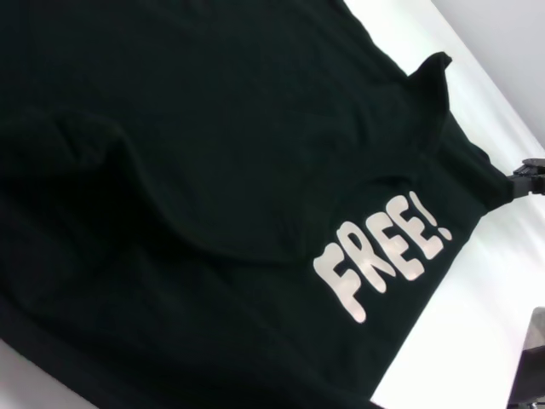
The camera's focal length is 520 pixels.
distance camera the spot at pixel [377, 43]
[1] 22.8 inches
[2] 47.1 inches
[1]
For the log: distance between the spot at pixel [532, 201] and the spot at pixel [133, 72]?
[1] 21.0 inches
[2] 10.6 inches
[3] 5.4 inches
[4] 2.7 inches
[1]
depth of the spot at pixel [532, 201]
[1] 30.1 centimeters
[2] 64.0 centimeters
[2]
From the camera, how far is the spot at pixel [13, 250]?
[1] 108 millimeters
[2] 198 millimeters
[2]
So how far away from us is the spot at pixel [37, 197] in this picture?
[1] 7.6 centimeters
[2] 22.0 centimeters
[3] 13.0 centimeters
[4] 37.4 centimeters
[2]
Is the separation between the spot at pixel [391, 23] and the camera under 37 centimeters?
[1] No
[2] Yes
[1]
